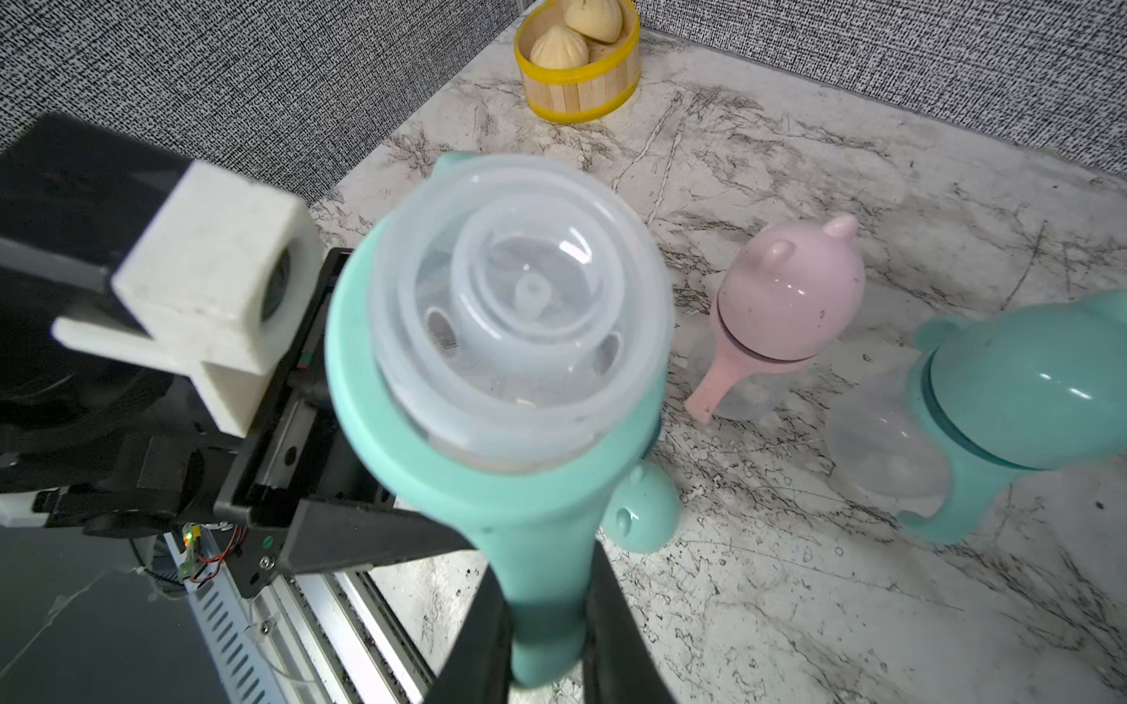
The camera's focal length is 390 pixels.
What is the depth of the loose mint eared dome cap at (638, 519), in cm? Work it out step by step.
Actual size ~ 6.2 cm
Edge pixels: (618, 546), (671, 479)
Apparent size = sqrt((671 - 618)**2 + (546 - 479)**2) = 85 px
Depth = focal length * actual size / apparent size = 390 * 6.2 / 85 = 28.4 cm
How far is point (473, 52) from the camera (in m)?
0.715
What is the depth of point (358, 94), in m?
0.610
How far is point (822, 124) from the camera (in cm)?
46.7
